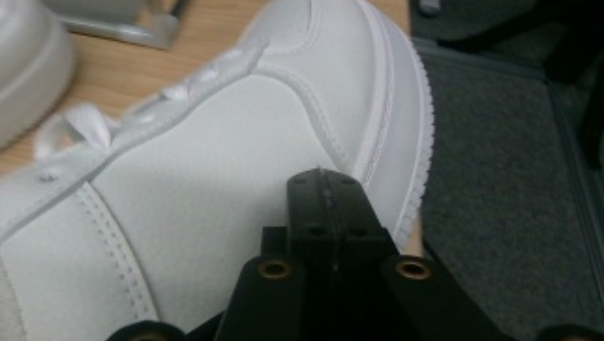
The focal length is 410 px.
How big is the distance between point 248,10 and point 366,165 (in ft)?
0.74

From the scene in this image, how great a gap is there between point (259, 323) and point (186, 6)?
306 millimetres

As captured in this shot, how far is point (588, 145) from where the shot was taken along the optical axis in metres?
1.12

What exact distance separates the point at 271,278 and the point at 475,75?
135.5 cm

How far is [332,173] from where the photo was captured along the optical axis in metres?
0.12

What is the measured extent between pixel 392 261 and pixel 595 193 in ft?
4.03

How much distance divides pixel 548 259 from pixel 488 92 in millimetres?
527

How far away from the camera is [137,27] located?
10.94 inches

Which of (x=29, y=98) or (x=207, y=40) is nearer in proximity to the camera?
(x=29, y=98)

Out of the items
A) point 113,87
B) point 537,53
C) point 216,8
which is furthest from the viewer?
point 537,53

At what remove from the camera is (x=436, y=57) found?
4.286 ft

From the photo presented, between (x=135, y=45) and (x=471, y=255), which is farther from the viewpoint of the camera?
(x=471, y=255)

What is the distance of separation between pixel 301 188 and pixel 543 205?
1.09 m

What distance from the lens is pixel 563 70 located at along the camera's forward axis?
1.28 metres

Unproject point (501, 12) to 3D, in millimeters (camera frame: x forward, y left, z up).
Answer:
(1513, -709, 565)

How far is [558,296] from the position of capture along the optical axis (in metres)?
0.89

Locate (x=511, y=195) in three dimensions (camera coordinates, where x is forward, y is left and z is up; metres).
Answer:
(1.024, -0.511, -0.063)

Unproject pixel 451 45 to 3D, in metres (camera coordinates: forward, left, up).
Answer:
(1.326, -0.467, 0.392)

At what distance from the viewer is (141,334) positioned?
5.8 cm

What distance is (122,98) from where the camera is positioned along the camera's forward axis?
0.829 feet

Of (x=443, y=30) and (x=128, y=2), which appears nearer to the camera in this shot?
(x=128, y=2)

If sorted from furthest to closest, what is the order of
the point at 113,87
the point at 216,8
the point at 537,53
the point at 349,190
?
the point at 537,53 > the point at 216,8 > the point at 113,87 > the point at 349,190

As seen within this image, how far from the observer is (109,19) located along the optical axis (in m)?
0.28
